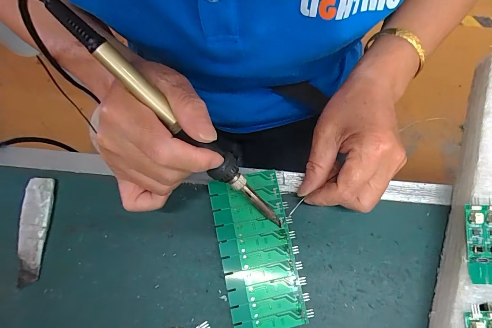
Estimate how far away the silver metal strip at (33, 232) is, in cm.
27.1
